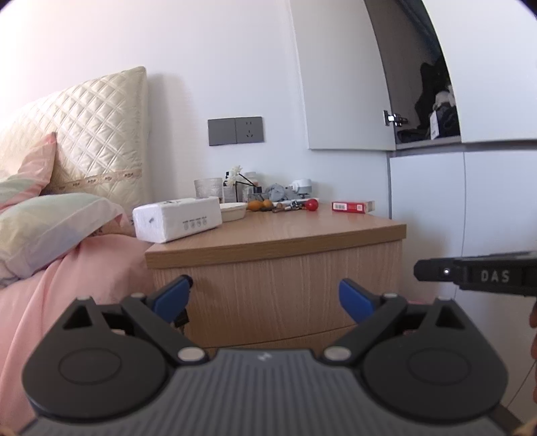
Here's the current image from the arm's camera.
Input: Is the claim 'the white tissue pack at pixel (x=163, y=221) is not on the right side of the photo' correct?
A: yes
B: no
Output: A: yes
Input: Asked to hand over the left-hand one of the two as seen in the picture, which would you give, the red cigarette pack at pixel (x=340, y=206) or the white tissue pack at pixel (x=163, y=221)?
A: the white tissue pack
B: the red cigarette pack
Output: A: the white tissue pack
